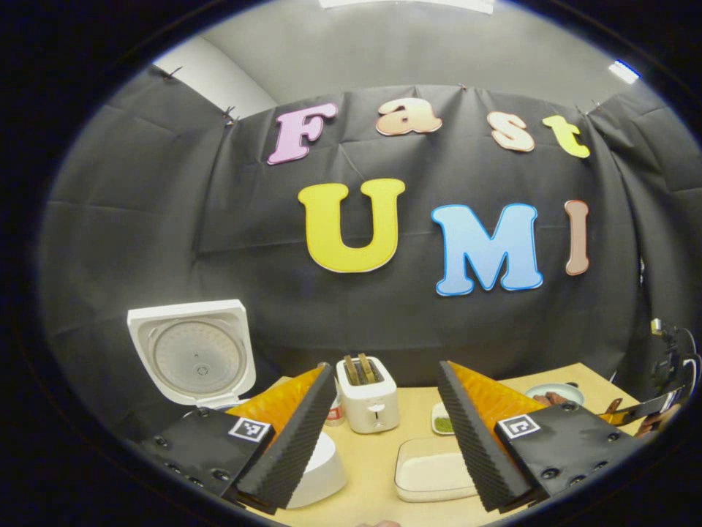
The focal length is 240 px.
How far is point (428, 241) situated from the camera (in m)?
0.716

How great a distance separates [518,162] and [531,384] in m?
0.958

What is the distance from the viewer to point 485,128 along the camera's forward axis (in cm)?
66.7

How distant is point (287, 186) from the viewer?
2.702 ft

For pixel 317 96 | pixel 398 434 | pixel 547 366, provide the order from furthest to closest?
pixel 317 96 → pixel 547 366 → pixel 398 434

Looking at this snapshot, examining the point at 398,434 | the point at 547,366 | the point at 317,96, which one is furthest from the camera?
the point at 317,96

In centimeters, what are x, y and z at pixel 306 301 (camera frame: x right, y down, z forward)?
(-15.7, 15.0, 79.5)

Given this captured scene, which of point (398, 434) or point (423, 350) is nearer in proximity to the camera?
point (398, 434)

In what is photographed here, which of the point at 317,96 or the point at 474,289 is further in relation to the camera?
the point at 317,96

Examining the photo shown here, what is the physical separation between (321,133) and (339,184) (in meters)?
0.303

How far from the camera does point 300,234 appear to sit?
2.632 ft

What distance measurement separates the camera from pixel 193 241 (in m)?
0.844

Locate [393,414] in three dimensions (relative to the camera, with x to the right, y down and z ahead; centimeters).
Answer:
(9.2, 44.9, 48.4)

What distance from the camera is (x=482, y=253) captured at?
2.202 ft

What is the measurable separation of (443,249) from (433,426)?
62.0cm

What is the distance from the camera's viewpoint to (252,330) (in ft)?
2.766

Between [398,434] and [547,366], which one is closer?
[398,434]

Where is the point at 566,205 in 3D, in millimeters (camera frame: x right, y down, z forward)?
(782, -260, 561)

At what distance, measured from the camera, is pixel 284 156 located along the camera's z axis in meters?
0.846

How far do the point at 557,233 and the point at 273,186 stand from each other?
3.614 feet

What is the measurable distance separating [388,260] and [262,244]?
469 millimetres

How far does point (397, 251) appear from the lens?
73.7 centimetres

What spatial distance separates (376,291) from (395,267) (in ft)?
0.351
